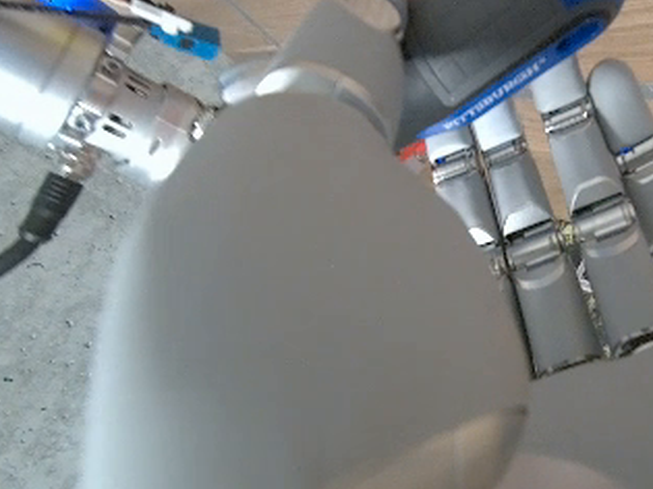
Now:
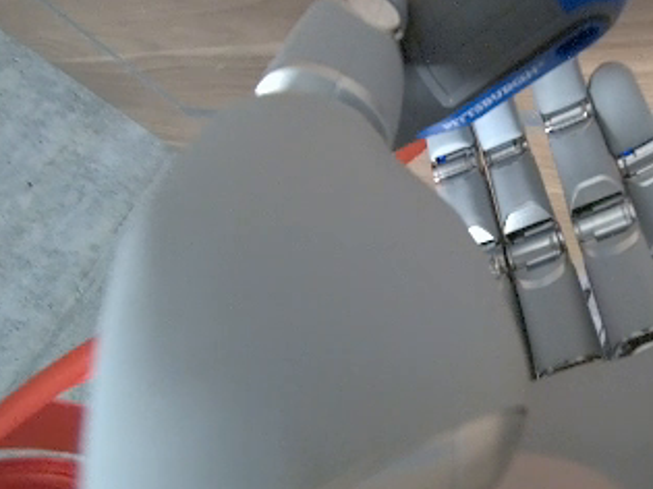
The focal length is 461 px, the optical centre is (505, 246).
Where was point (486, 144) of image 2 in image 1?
moved
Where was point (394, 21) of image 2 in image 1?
on the gripper
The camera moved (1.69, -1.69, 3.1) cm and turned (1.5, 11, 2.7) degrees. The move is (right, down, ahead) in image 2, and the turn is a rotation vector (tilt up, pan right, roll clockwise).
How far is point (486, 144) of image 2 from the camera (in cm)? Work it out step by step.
Same point in image 1: it moved, so can't triangulate
Estimated depth ≈ 14.2 cm
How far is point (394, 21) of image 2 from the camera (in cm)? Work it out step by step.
Same point in image 1: it moves with the camera, so can't triangulate
Estimated depth ≈ 10.3 cm
